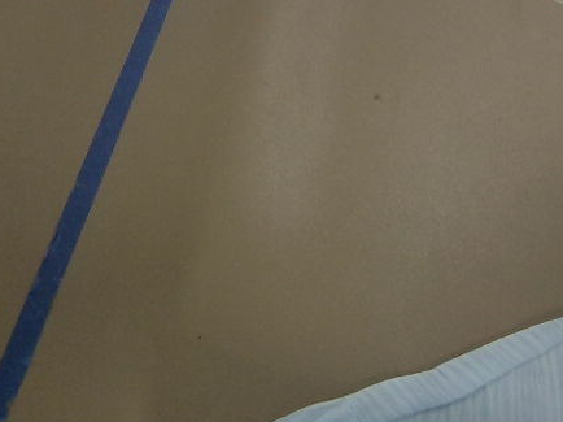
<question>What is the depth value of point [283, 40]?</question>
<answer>314 millimeters</answer>
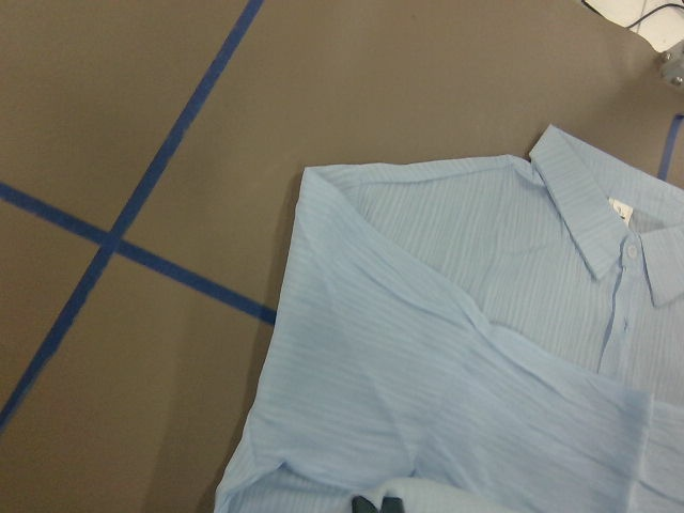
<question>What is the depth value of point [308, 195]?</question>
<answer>374 millimeters</answer>
